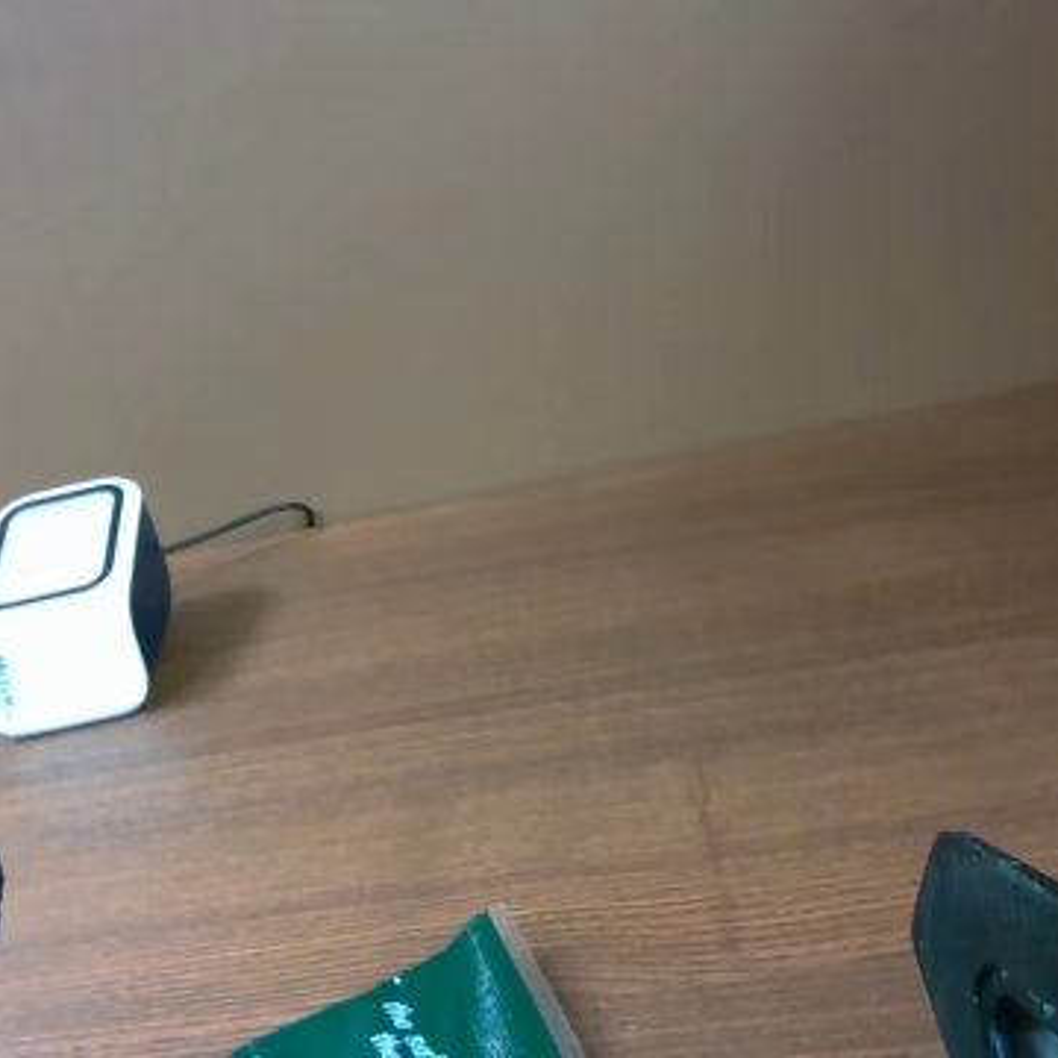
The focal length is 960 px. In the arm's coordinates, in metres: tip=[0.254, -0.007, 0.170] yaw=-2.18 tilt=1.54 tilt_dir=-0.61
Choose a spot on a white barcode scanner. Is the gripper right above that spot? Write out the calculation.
White barcode scanner: at (72, 589)
Spot straight below the gripper: below the image
Gap right in the image ≈ -0.222 m
Gap up in the image ≈ 0.340 m
Image right, in the arm's axes = (cos(yaw), sin(yaw)) = (cos(-2.18), sin(-2.18)) = (-0.572, -0.820)
Image up, in the arm's axes = (-sin(yaw), cos(yaw)) = (0.820, -0.572)
Move = gap right × image right + gap up × image up = -0.222 × (-0.572, -0.820) + 0.340 × (0.820, -0.572) = (0.406, -0.012) m
Goal = tip + move = (0.254, -0.007) + (0.406, -0.012) = (0.660, -0.019) m
Length of the move = √(0.406² + (-0.012)²) = 0.406 m
Lined up (within 0.02 m)? 0.406 ≥ 0.02, so no
